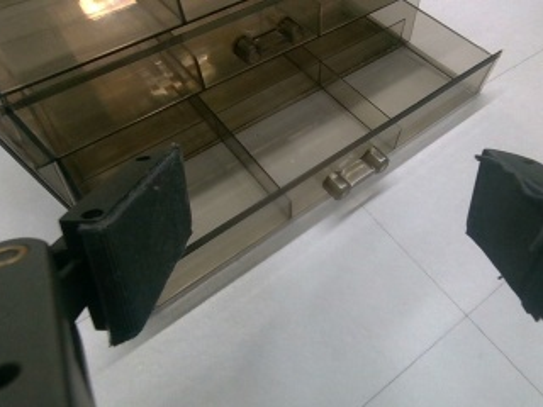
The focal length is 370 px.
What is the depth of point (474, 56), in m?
0.212
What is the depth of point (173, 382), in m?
0.139
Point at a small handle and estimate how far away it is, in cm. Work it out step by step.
Pixel: (374, 161)
Edge pixels: (328, 191), (383, 154)
Apparent span = √((383 − 328)² + (191 − 154)²) = 66 px
True span ≈ 3.3 cm
Depth = focal length × true span ÷ apparent span = 370 × 3.3 ÷ 66 = 18.5 cm
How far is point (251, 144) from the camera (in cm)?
20.4
